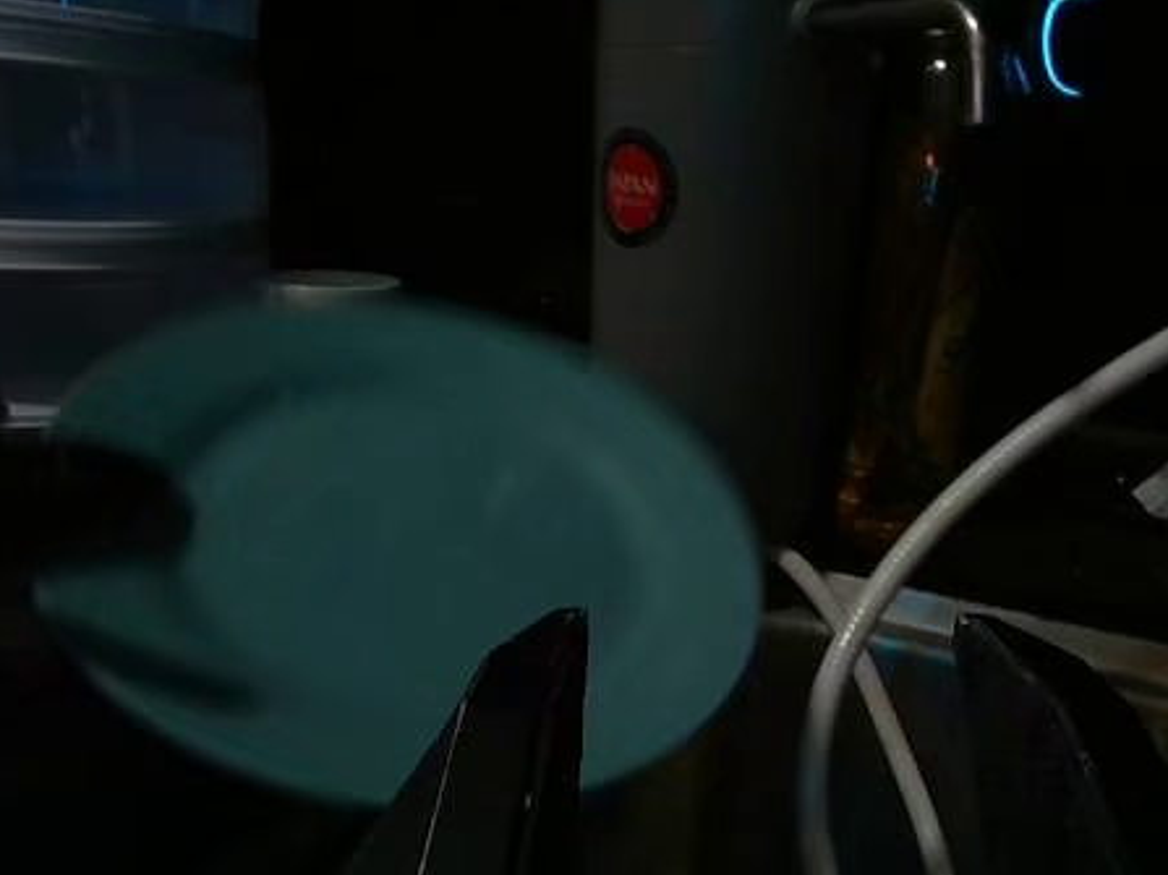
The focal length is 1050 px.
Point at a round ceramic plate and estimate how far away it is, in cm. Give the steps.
Pixel: (411, 479)
Opposite edges: (135, 563), (754, 543)
Size in pixels = sqrt((754 - 135)^2 + (563 - 543)^2) = 619 px
Real size: about 16.9 cm
Distance = focal length * real size / size in pixels = 1050 * 16.9 / 619 = 28.7 cm
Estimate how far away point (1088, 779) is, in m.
0.082
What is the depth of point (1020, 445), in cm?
37.1
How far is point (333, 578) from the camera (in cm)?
29.1
